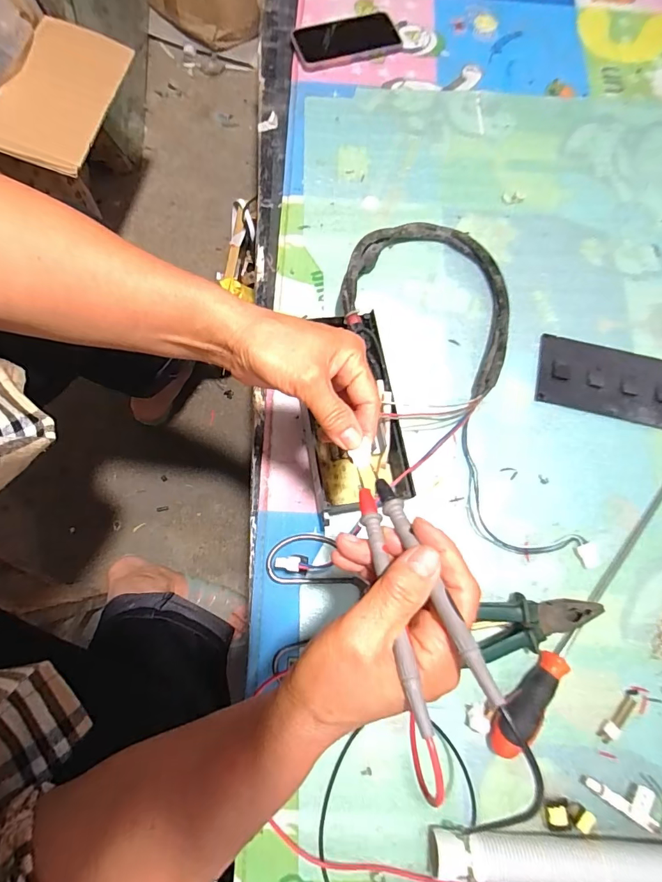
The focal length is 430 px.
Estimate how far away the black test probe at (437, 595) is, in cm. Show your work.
Opposite edges: (377, 480), (497, 708)
Real size across the line of sight ≈ 13.5 cm
Apparent size = √((497 - 377)² + (708 - 480)²) = 258 px
Depth = focal length × real size / apparent size = 430 × 13.5 / 258 = 22.5 cm
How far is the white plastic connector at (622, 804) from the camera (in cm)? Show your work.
Opposite edges: (582, 776), (660, 830)
Real size across the line of sight ≈ 8.5 cm
Apparent size = √((660 - 582)² + (830 - 776)²) = 95 px
Depth = focal length × real size / apparent size = 430 × 8.5 / 95 = 38.5 cm
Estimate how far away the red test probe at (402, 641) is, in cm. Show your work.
Opposite edges: (363, 485), (425, 741)
Real size across the line of sight ≈ 14.3 cm
Apparent size = √((425 - 363)² + (741 - 485)²) = 263 px
Depth = focal length × real size / apparent size = 430 × 14.3 / 263 = 23.4 cm
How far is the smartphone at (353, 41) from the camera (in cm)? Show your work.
Opposite edges: (294, 52), (398, 31)
Real size across the line of sight ≈ 15.3 cm
Apparent size = √((398 - 294)² + (52 - 31)²) = 106 px
Depth = focal length × real size / apparent size = 430 × 15.3 / 106 = 62.1 cm
